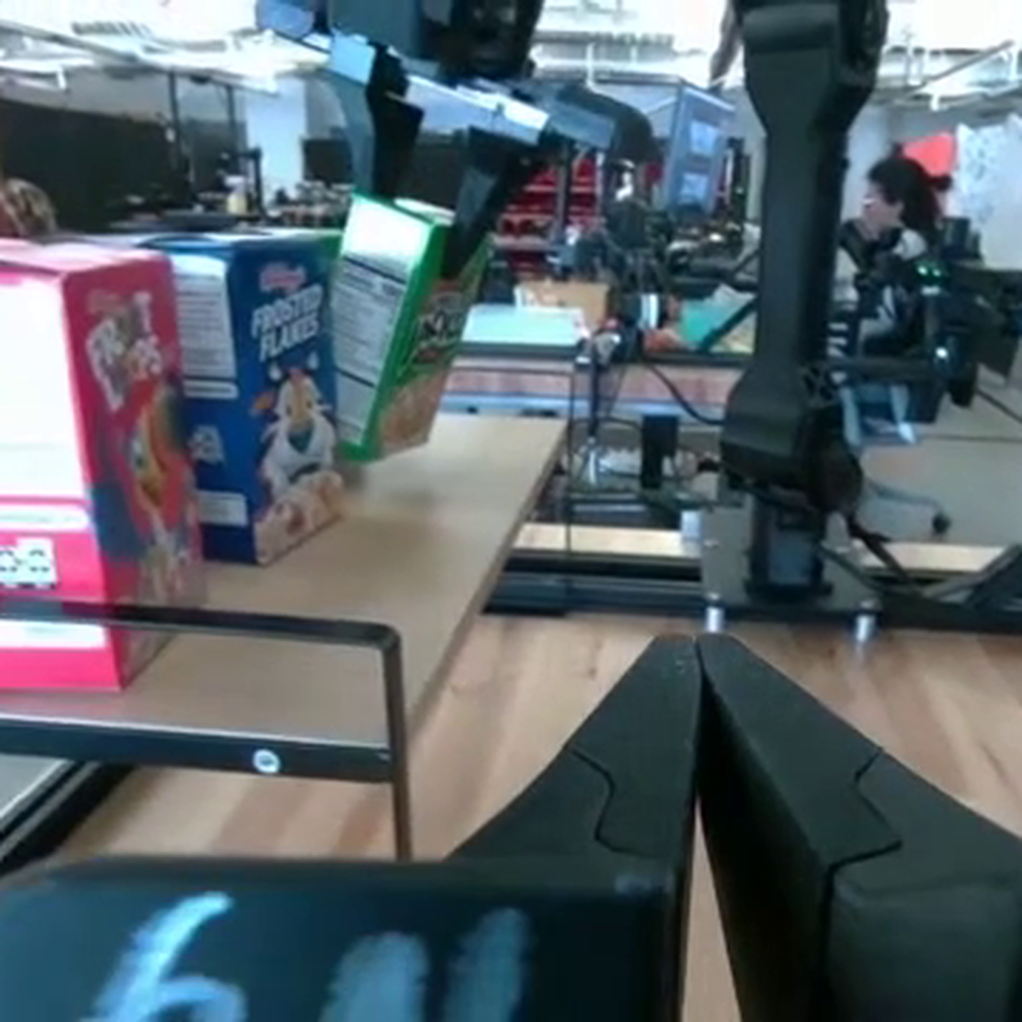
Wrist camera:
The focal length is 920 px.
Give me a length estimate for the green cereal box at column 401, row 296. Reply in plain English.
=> Along its longest axis, the green cereal box at column 401, row 296 measures 12.0 cm.
